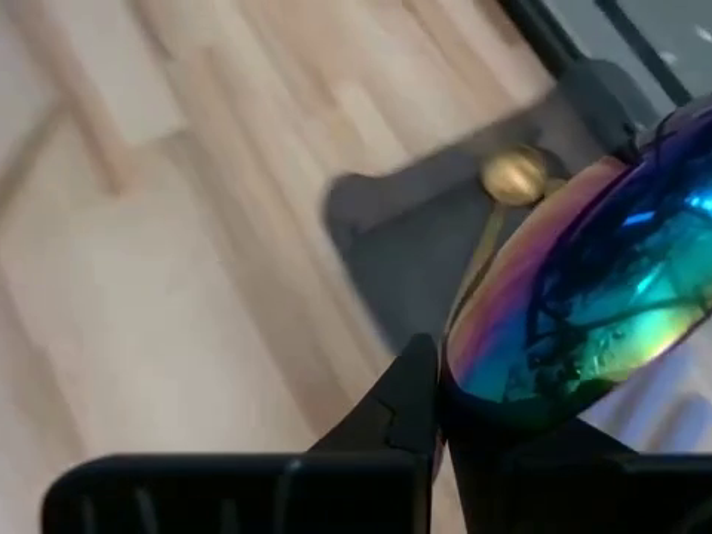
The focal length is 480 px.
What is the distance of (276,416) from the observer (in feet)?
0.922

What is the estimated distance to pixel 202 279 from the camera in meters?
0.301

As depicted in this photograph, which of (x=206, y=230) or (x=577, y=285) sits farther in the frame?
(x=206, y=230)

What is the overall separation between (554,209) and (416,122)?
0.277 meters

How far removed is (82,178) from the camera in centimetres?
31.6

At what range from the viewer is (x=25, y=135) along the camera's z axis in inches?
12.66

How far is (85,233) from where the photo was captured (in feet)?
1.005

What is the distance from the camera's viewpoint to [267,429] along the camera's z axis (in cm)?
27.9

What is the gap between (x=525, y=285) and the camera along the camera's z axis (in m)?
0.070

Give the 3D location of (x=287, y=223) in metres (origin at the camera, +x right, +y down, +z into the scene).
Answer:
(-0.043, -0.028, 0.313)

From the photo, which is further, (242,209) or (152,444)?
(242,209)

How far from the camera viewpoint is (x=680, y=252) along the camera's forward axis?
0.058 meters

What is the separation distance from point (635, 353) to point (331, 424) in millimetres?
241

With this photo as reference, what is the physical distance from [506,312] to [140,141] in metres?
0.313

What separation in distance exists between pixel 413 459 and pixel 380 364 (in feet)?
0.850

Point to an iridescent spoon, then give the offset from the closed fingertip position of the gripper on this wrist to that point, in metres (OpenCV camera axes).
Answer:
(654, 239), offset (0.019, -0.023, -0.048)

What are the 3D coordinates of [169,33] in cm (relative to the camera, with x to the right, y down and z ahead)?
(-12.9, -16.3, 34.6)
